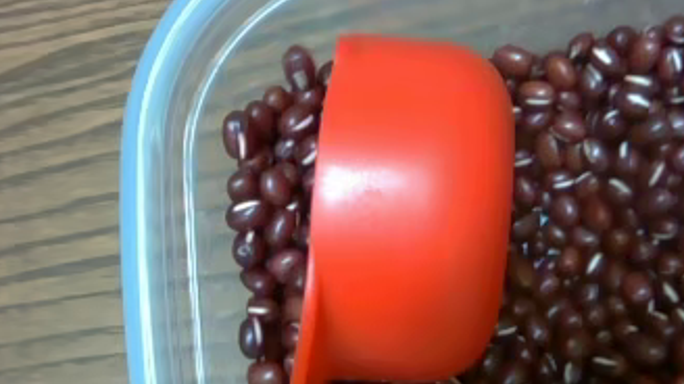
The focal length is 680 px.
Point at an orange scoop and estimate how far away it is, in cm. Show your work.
Location: (413, 170)
Edge pixels: (304, 292), (497, 315)
Apparent span = √((497 − 304)² + (315 − 292)²) = 194 px
Actual span ≈ 3.0 cm
Distance = focal length × actual span ÷ apparent span = 680 × 3.0 ÷ 194 = 10.5 cm
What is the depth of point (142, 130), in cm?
10.8
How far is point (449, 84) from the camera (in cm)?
10.4
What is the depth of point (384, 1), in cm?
18.3
